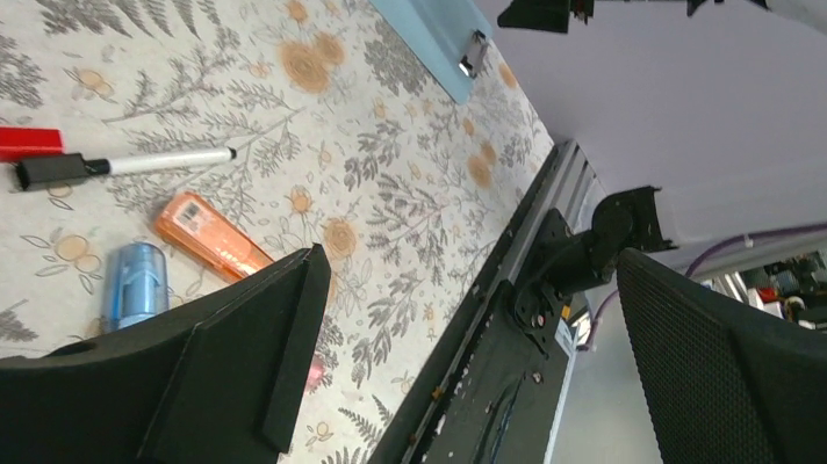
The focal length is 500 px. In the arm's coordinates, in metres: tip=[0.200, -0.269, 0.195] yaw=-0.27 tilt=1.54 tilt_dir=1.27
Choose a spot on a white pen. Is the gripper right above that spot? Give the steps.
White pen: at (48, 171)
Going straight down, the gripper lands at: (182, 376)
Offset right in the image: about -0.092 m
Offset up in the image: about 0.066 m
Image right, in the arm's axes = (cos(yaw), sin(yaw)) = (cos(-0.27), sin(-0.27)) = (0.964, -0.267)
Image up, in the arm's axes = (-sin(yaw), cos(yaw)) = (0.267, 0.964)
Move = offset right * image right + offset up * image up = -0.092 * (0.964, -0.267) + 0.066 * (0.267, 0.964) = (-0.071, 0.088) m
Goal = tip + move = (0.200, -0.269) + (-0.071, 0.088) = (0.129, -0.181) m
Length of the move = sqrt((-0.071)^2 + 0.088^2) = 0.113 m
Lined up (within 0.02 m)? 0.113 >= 0.02, so no
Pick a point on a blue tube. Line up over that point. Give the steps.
Blue tube: at (139, 292)
Going straight down, the gripper lands at: (182, 376)
Offset right in the image: about -0.037 m
Offset up in the image: about 0.027 m
Image right, in the arm's axes = (cos(yaw), sin(yaw)) = (cos(-0.27), sin(-0.27)) = (0.964, -0.267)
Image up, in the arm's axes = (-sin(yaw), cos(yaw)) = (0.267, 0.964)
Move = offset right * image right + offset up * image up = -0.037 * (0.964, -0.267) + 0.027 * (0.267, 0.964) = (-0.028, 0.036) m
Goal = tip + move = (0.200, -0.269) + (-0.028, 0.036) = (0.172, -0.233) m
Length of the move = sqrt((-0.028)^2 + 0.036^2) = 0.046 m
Lined up before the move (within 0.02 m)? 0.046 >= 0.02, so no
